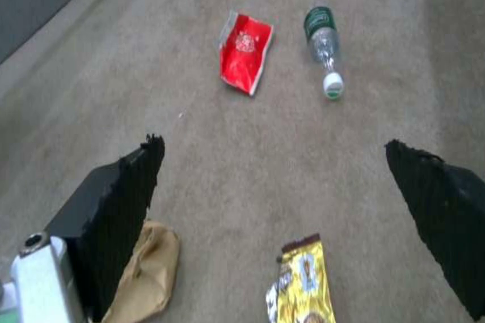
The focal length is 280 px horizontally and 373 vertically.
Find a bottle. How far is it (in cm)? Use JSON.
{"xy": [324, 45], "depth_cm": 49.7}
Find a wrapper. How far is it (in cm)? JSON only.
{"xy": [303, 288], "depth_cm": 31.7}
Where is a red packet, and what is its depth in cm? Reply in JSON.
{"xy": [244, 51], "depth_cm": 55.5}
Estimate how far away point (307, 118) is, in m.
0.478
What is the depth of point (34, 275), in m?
0.060
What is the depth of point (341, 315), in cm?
31.1
